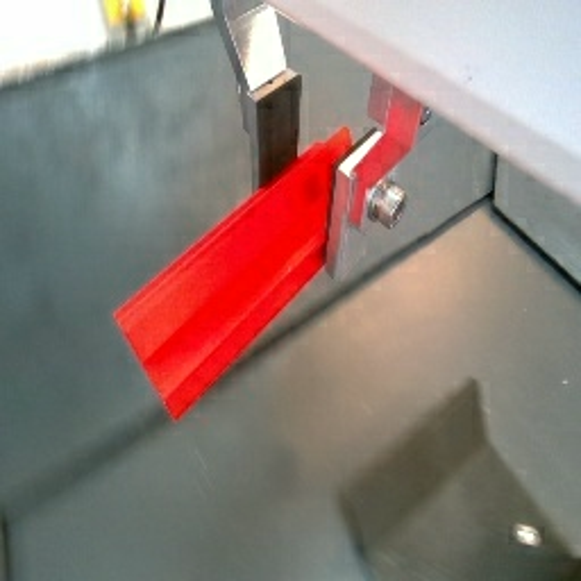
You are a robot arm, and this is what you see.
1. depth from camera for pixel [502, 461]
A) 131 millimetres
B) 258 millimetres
B)
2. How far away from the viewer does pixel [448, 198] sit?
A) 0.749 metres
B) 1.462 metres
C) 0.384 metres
C)
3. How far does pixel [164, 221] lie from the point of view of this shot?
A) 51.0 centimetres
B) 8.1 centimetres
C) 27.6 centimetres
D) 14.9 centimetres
C)
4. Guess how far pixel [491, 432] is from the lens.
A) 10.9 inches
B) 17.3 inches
A)
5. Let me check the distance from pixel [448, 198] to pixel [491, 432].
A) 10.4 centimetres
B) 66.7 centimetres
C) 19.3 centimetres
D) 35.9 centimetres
C)
